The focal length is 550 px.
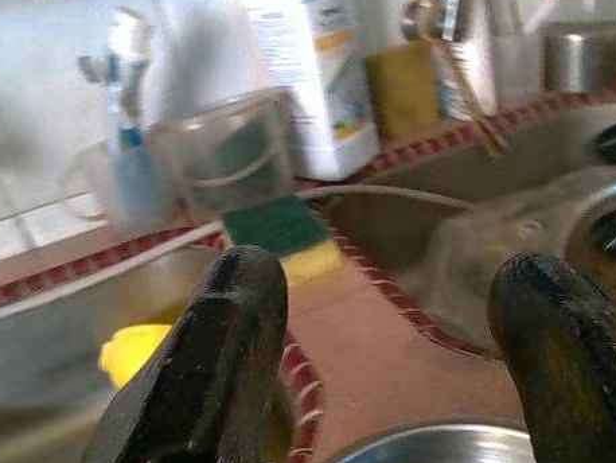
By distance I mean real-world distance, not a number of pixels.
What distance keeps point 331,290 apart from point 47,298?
0.839 ft

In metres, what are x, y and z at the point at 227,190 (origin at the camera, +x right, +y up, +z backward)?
(-0.065, 0.034, -0.453)

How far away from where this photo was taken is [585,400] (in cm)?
6.7

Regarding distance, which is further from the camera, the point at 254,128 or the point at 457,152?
the point at 457,152

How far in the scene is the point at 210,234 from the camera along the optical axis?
47.6 centimetres

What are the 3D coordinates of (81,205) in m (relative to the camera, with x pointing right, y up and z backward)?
(-0.219, 0.025, -0.544)

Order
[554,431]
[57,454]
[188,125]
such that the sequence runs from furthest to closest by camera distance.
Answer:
[57,454]
[188,125]
[554,431]

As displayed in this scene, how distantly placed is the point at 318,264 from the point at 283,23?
218 millimetres

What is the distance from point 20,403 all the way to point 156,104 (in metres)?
0.299

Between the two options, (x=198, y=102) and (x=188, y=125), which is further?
(x=198, y=102)

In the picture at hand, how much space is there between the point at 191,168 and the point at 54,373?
228mm

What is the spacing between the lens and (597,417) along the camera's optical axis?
0.064 metres

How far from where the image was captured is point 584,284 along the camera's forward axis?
3.30 inches

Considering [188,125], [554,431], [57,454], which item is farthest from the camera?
[57,454]

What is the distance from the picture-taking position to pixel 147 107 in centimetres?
52.7

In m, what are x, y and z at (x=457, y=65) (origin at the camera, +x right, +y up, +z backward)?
(0.157, 0.174, -0.560)

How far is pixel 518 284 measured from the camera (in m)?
0.092

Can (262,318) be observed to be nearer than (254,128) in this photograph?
Yes

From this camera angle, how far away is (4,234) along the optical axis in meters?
0.533

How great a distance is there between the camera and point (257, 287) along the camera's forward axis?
0.091m

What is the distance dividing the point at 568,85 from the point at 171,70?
43.3 cm

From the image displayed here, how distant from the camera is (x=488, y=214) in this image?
535mm

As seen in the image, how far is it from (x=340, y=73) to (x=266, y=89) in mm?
75
